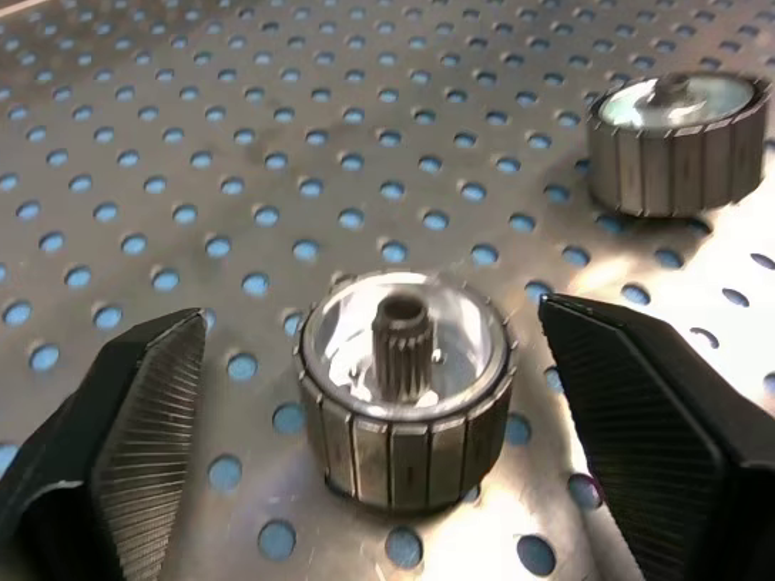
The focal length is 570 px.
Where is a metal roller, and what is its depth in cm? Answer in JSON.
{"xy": [405, 390], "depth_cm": 8.9}
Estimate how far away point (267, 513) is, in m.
0.097
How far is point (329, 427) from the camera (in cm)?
9.1
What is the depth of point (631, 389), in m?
0.077
